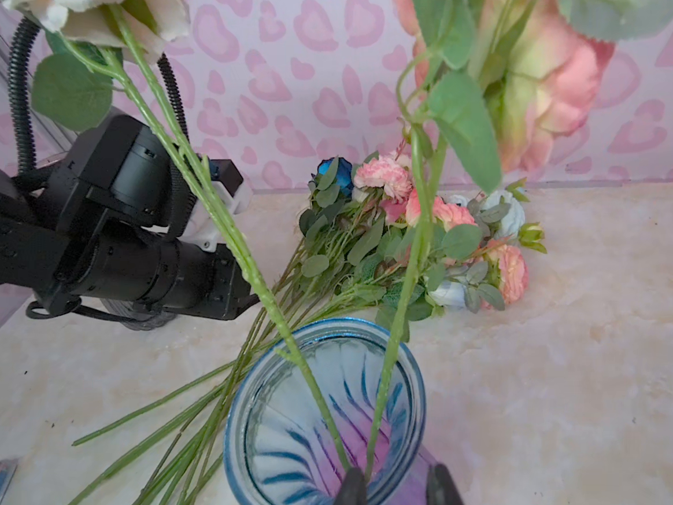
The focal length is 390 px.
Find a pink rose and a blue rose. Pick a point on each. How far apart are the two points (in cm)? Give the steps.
Pink rose: at (507, 255), depth ≈ 42.9 cm
Blue rose: at (345, 164), depth ≈ 57.9 cm
Gap in the image plane ≈ 23.7 cm
Depth gap = 57.9 - 42.9 = 15.0 cm
Total distance = √(gap in the image plane² + depth gap²) = √(23.7² + 15.0²) = 28.0 cm
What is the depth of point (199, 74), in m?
0.62
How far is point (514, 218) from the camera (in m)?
0.48
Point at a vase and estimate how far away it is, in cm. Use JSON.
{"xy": [283, 470], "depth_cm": 19.9}
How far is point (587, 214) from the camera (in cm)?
54.3
